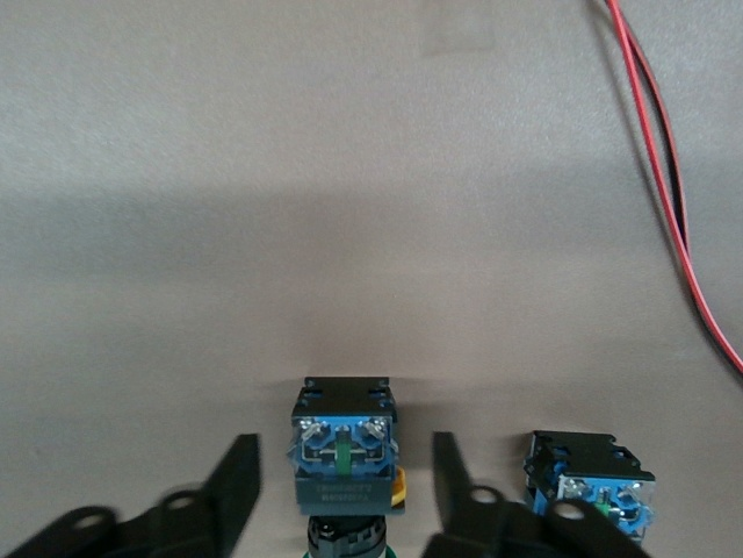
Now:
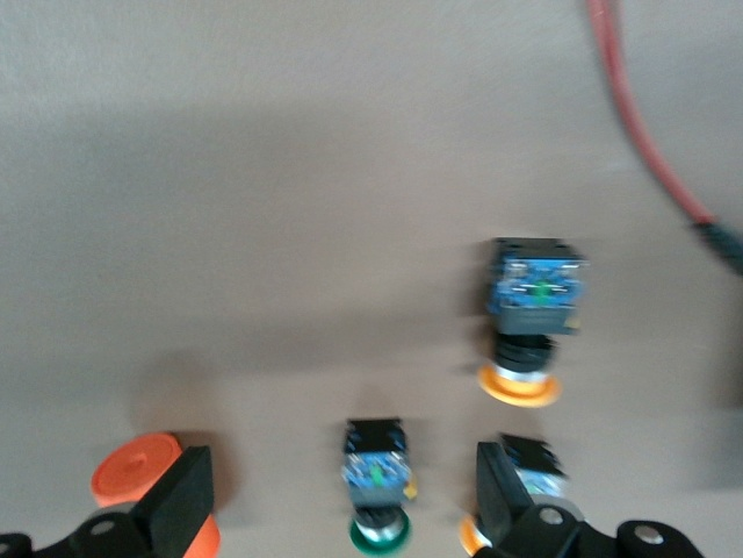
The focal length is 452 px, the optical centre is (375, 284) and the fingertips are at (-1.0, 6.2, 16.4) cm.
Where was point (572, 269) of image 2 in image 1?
[638, 490]
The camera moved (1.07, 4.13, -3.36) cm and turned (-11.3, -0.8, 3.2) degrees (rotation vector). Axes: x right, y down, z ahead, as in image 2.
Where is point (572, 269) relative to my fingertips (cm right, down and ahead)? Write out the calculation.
Match in image 1: (638, 490)
Lens distortion: small
With the camera's turn undone = (638, 490) rotated by (11.3, 0.8, -3.2) degrees = (638, 377)
Parallax in y = 377 - 269 = 108 px
Pixels from centre = 377 - 284 = 93 px
Depth = (focal length × move down - pixels from centre × move ahead) / parallax = (452 × 4.13 - 93 × (-3.36)) / 108 = (1866.76 - (-312.48)) / 108 = 2179.24 / 108 = 20.2 cm
Right of the camera = (x - centre x) × depth / focal length = (572 - 375) × 20.2 / 452 = 8.8 cm
Down from the camera = (y - centre y) × depth / focal length = (269 - 284) × 20.2 / 452 = -0.7 cm
Offset = (right, down, depth) - fingertips = (8.8, -0.7, 20.2) - (-1.0, 6.2, 16.4) = (9.8, -6.9, 3.8) cm
Between the fingers? no
